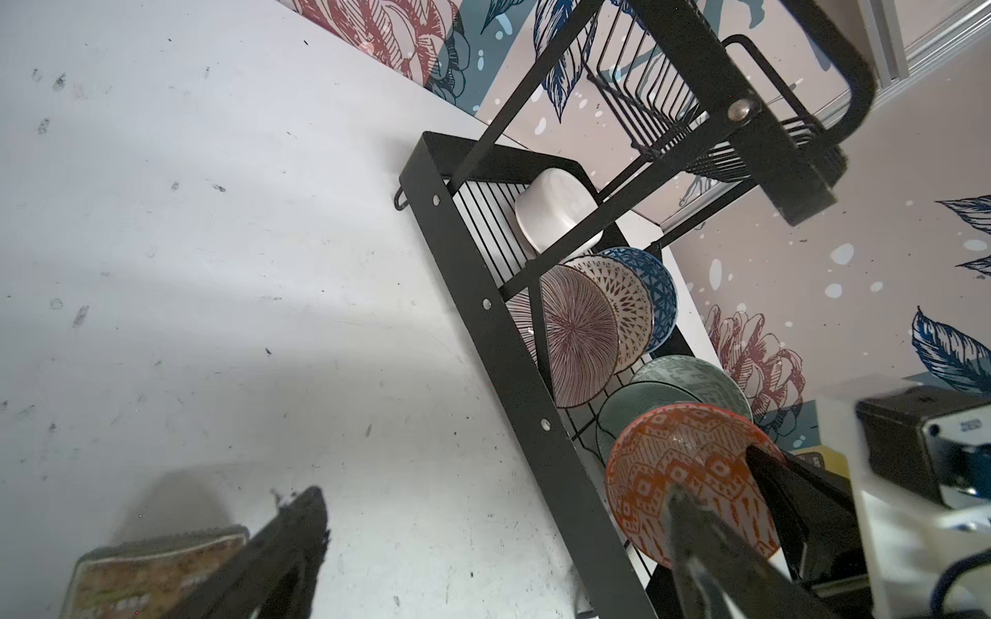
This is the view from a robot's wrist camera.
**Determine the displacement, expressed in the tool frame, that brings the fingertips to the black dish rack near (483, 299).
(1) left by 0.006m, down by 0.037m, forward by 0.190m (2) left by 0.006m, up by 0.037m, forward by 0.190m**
1

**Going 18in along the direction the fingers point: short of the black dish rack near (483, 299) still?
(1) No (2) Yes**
1

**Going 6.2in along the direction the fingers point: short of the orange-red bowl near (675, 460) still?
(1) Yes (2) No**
2

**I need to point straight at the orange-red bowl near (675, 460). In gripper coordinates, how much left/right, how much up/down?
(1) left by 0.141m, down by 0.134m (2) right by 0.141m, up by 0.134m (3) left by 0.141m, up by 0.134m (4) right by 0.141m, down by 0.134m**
4

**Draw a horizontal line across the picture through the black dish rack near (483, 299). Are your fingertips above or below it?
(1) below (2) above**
1

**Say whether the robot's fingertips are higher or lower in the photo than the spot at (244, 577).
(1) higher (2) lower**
1

